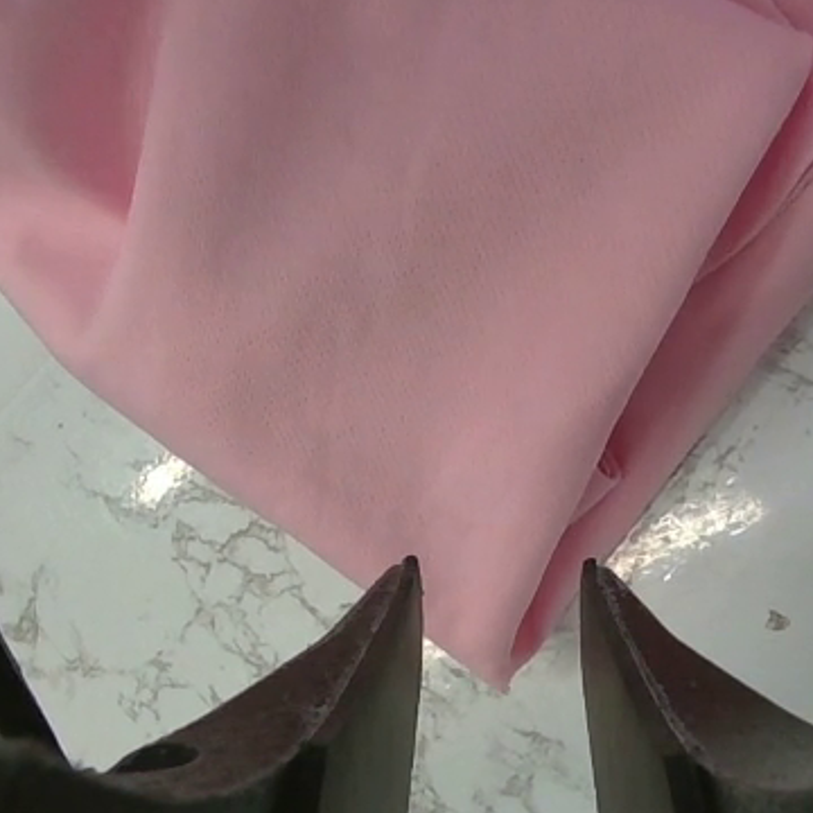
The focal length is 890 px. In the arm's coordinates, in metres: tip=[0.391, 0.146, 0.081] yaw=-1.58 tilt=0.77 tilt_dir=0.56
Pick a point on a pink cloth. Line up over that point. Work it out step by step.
Pink cloth: at (427, 222)
Spot straight below the gripper: (622, 508)
Error right in the image ≈ -0.033 m
Error up in the image ≈ 0.062 m
Image right, in the arm's axes = (cos(yaw), sin(yaw)) = (cos(-1.58), sin(-1.58)) = (-0.009, -1.000)
Image up, in the arm's axes = (-sin(yaw), cos(yaw)) = (1.000, -0.009)
Move = error right × image right + error up × image up = -0.033 × (-0.009, -1.000) + 0.062 × (1.000, -0.009) = (0.062, 0.032) m
New position = tip + move = (0.391, 0.146) + (0.062, 0.032) = (0.453, 0.178) m
Length of the move = √(0.062² + 0.032²) = 0.070 m
Lined up to begin with (within 0.02 m)? 0.070 ≥ 0.02, so no
